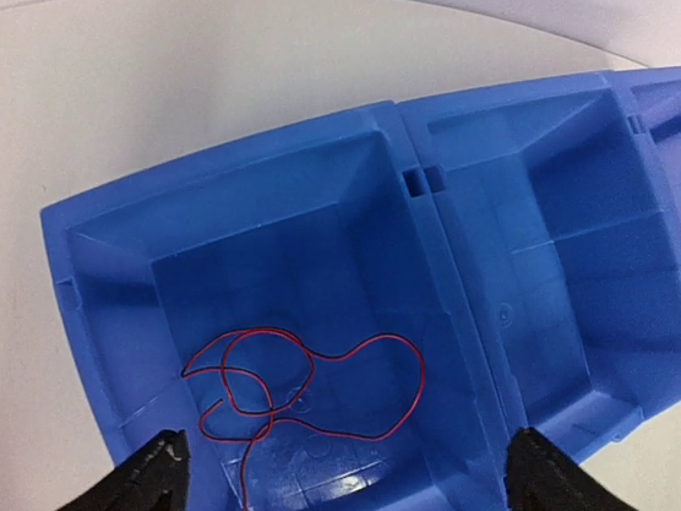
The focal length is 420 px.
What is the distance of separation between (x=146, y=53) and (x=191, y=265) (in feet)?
0.54

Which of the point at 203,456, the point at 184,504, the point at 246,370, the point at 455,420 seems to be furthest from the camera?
the point at 246,370

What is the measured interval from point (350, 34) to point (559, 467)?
311mm

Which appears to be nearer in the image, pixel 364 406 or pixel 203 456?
pixel 203 456

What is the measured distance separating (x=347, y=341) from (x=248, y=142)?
14.9 cm

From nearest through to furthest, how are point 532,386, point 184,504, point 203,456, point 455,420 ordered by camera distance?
point 184,504, point 455,420, point 203,456, point 532,386

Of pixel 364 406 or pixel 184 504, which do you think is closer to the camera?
pixel 184 504

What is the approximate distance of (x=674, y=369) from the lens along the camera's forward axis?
0.656 feet

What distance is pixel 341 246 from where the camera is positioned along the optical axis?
264mm

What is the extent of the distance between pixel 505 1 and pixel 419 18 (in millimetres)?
87

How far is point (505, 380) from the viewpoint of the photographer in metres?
0.16

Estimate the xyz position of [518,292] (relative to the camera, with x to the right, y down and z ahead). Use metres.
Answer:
(0.129, 0.027, 0.284)

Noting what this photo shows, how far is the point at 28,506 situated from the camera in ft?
0.67

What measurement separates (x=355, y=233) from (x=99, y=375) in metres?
0.16

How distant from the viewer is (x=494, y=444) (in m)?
0.15

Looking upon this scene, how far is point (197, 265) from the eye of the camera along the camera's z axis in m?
0.25

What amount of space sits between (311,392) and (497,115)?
0.19 m

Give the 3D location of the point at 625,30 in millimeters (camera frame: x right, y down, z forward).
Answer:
(292, -230, 315)

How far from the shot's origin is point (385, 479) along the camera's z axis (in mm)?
250

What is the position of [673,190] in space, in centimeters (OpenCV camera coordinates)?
(31.0, -5.8, 30.0)

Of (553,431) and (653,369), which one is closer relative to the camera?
(653,369)

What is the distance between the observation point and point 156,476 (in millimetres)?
77

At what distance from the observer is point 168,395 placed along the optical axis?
0.20m
